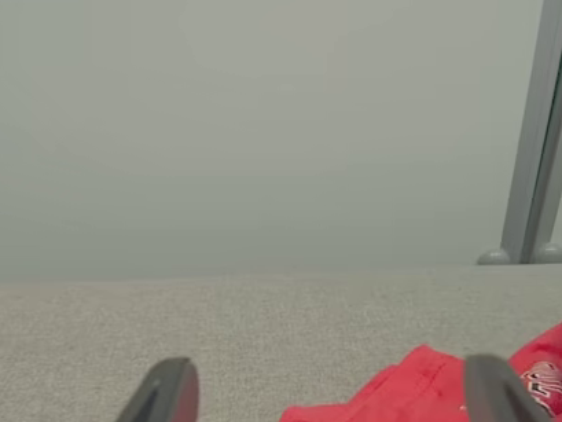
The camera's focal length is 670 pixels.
Need the closer of the spot at pixel <51, 329> and the spot at pixel <180, 169> to the camera.
Answer:
spot at pixel <51, 329>
For this image, determine the depth of the spot at pixel <17, 59>. Give it in metres. Number only.
Answer:
0.670
how far between the spot at pixel <374, 389> and the spot at pixel <417, 406>
Give it in metres. Number only.
Answer:
0.019
